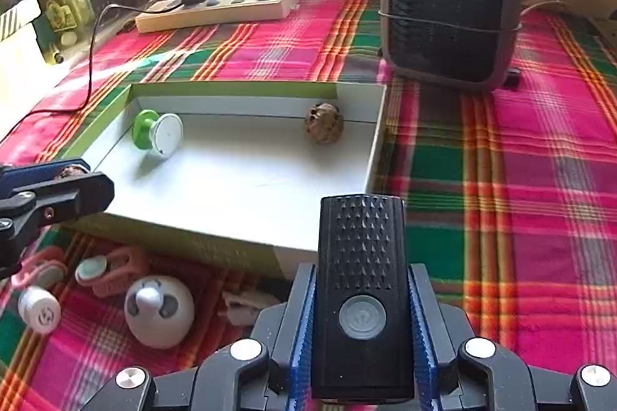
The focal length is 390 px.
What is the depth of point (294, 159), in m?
0.28
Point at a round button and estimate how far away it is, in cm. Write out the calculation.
Position in the image: (361, 313)
Edges: (338, 317), (386, 317)
Span in pixels = 386 - 338 = 48 px
Actual span ~ 1.3 cm
Distance = focal length * actual span / span in pixels = 390 * 1.3 / 48 = 10.6 cm
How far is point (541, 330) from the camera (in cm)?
17.8
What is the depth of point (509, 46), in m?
0.28
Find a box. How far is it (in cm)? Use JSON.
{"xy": [243, 186], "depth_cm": 26.1}
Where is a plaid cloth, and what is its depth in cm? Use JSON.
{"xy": [557, 214], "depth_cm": 23.1}
